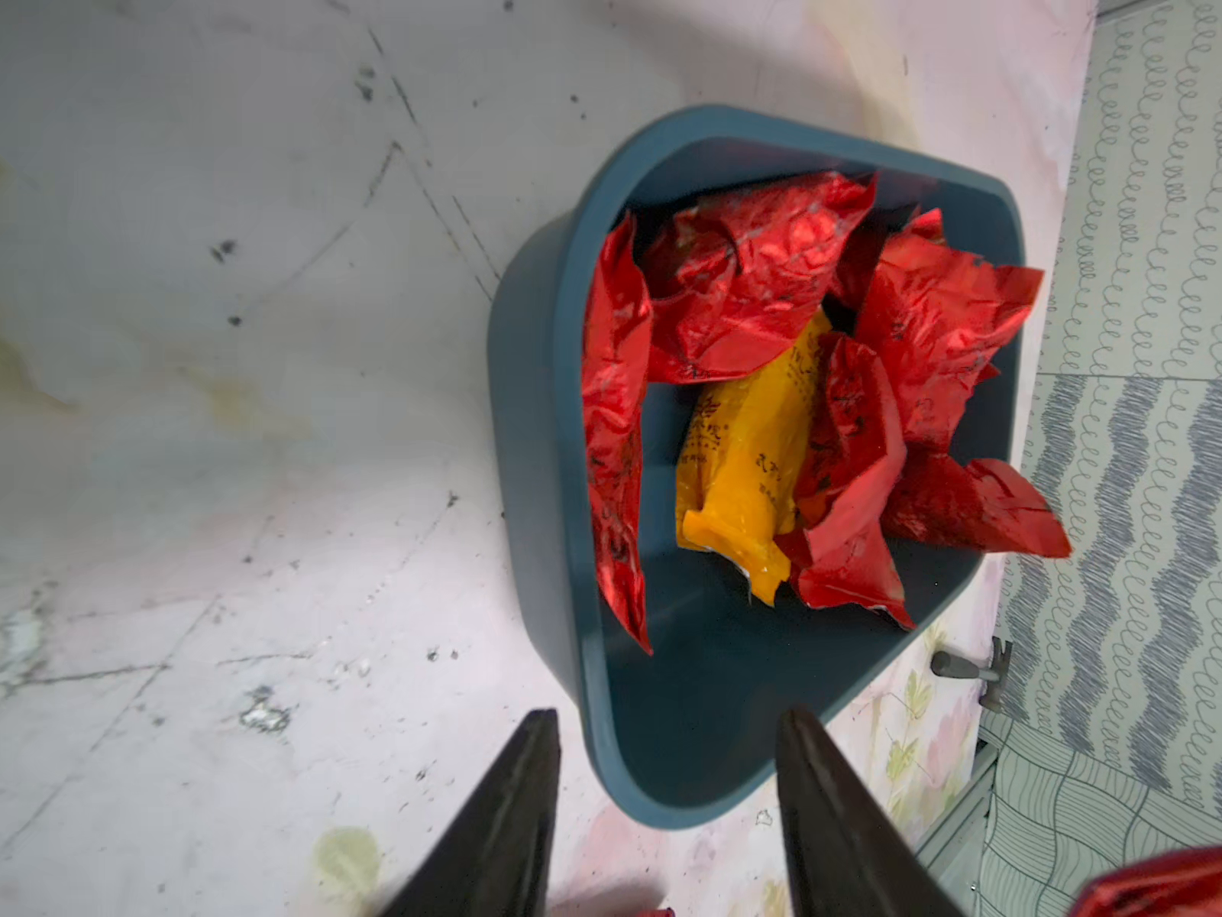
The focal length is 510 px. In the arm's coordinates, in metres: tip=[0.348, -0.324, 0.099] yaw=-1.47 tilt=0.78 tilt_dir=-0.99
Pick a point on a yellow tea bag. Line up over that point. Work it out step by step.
Yellow tea bag: at (741, 456)
Spot straight below the gripper: (614, 694)
Offset right in the image ≈ 0.073 m
Offset up in the image ≈ 0.037 m
Image right, in the arm's axes = (cos(yaw), sin(yaw)) = (cos(-1.47), sin(-1.47)) = (0.101, -0.995)
Image up, in the arm's axes = (-sin(yaw), cos(yaw)) = (0.995, 0.101)
Move = offset right × image right + offset up × image up = 0.073 × (0.101, -0.995) + 0.037 × (0.995, 0.101) = (0.044, -0.069) m
New position = tip + move = (0.348, -0.324) + (0.044, -0.069) = (0.392, -0.393) m
Distance to move = √(0.044² + (-0.069)²) = 0.082 m
Lined up to begin with (within 0.02 m)? 0.082 ≥ 0.02, so no
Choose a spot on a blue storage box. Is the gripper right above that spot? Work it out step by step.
Blue storage box: at (680, 711)
Spot straight below the gripper: (614, 694)
Offset right in the image ≈ 0.046 m
Offset up in the image ≈ -0.039 m
Image right, in the arm's axes = (cos(yaw), sin(yaw)) = (cos(-1.47), sin(-1.47)) = (0.101, -0.995)
Image up, in the arm's axes = (-sin(yaw), cos(yaw)) = (0.995, 0.101)
Move = offset right × image right + offset up × image up = 0.046 × (0.101, -0.995) + (-0.039) × (0.995, 0.101) = (-0.034, -0.050) m
New position = tip + move = (0.348, -0.324) + (-0.034, -0.050) = (0.314, -0.374) m
Distance to move = √((-0.034)² + (-0.050)²) = 0.060 m
Lined up (within 0.02 m)? 0.060 ≥ 0.02, so no
